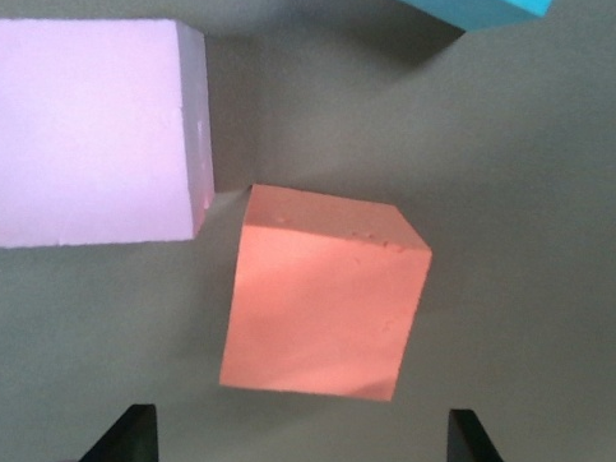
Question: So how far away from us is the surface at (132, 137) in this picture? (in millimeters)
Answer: 144 mm

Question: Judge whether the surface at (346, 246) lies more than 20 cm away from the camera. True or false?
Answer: False

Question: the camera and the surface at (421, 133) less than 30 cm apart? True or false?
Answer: True

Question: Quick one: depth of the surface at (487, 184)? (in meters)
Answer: 0.215 m

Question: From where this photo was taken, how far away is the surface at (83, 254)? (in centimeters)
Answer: 21.3 cm

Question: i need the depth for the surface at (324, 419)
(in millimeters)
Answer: 246 mm

